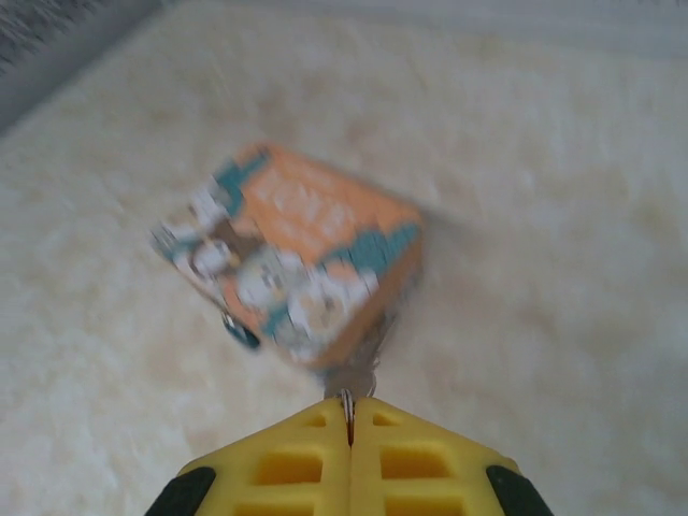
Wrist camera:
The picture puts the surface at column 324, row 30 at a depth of 0.586 metres.
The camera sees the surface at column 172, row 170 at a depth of 0.477 metres.
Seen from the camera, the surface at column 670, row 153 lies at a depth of 0.367 metres.
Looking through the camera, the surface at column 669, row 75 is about 0.419 metres away.
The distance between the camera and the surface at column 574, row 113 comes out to 0.414 metres.
